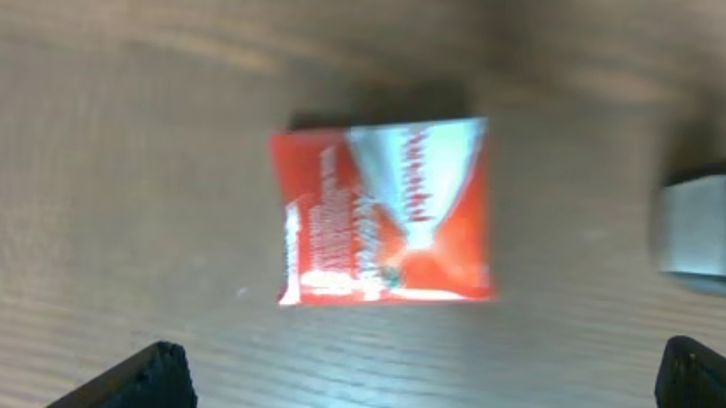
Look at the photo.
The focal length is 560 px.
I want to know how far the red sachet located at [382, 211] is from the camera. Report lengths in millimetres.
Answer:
216
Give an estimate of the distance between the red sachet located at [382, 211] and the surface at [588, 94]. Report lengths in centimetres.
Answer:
11.2
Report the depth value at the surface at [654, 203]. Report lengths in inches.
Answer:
9.4
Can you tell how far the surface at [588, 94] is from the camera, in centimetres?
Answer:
24.5
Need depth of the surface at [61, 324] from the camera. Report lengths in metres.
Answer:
0.264
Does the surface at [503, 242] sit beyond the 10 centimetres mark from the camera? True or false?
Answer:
True
